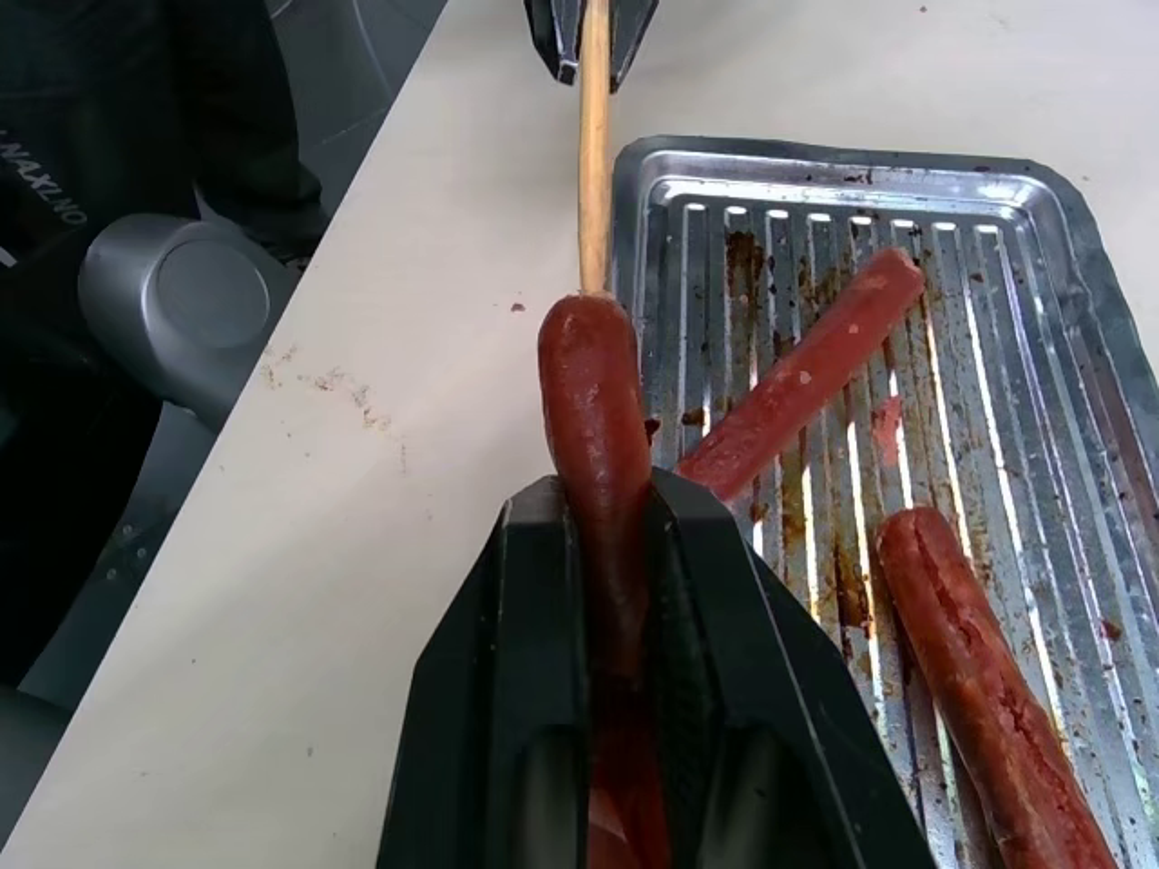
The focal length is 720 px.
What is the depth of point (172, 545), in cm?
17.1
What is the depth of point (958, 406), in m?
0.186
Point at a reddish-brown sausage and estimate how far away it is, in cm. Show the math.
Location: (589, 370)
Opposite edges: (579, 297), (628, 680)
Size in the image = sqrt((628 - 579)^2 + (680 - 297)^2) = 386 px
Real size ≈ 4.6 cm
Depth = focal length * real size / size in the image = 720 * 4.6 / 386 = 8.6 cm
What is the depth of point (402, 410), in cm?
19.0
